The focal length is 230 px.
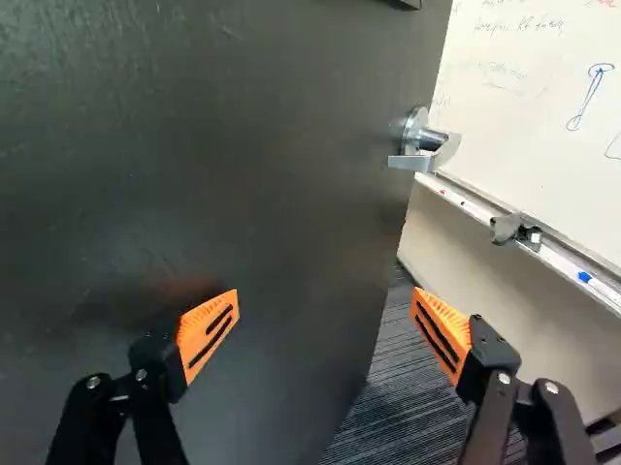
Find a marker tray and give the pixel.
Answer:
(572, 266)

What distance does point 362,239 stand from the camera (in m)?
0.38

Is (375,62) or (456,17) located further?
(456,17)

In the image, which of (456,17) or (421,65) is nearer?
(421,65)

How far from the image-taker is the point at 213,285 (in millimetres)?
178

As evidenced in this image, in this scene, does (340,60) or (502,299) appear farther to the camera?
(502,299)

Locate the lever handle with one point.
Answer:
[427, 149]

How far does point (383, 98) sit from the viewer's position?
0.874 ft

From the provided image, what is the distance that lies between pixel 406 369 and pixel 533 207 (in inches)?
31.65

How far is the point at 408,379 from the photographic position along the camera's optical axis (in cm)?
100.3

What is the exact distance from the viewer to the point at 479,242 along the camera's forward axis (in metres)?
1.03

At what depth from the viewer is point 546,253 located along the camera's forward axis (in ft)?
2.10

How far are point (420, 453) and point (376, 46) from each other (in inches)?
45.38

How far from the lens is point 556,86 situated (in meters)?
0.57

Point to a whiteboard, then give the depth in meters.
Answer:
[524,97], 0.651 meters

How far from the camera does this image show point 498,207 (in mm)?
796

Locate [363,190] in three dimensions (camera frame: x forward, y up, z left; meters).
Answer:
(0.313, 0.071, -0.060)

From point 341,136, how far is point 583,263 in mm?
785

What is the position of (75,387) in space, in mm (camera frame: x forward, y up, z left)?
(96, -63, 106)

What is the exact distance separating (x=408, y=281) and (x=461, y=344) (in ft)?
4.72
